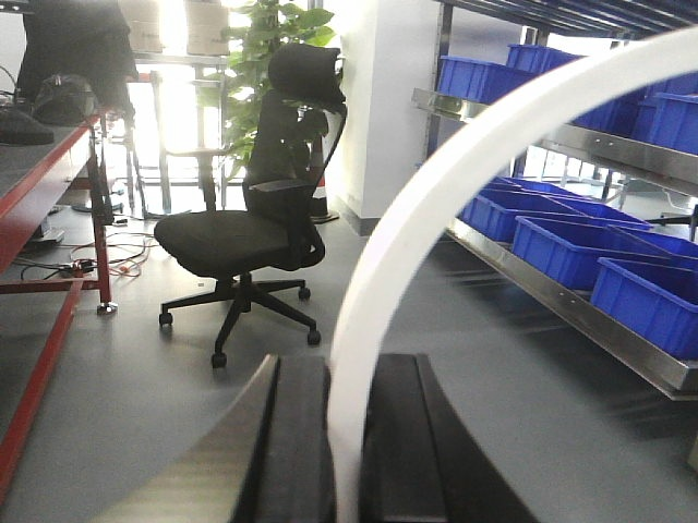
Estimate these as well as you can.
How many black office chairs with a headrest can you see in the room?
Just one
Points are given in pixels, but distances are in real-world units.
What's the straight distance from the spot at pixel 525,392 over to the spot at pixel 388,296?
That's roughly 2.00 meters.
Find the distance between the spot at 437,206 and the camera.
Around 0.09 meters.
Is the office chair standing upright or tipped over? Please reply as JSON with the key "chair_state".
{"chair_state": "upright"}
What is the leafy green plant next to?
The leafy plant is next to the white wall or pillar, behind the office chair.
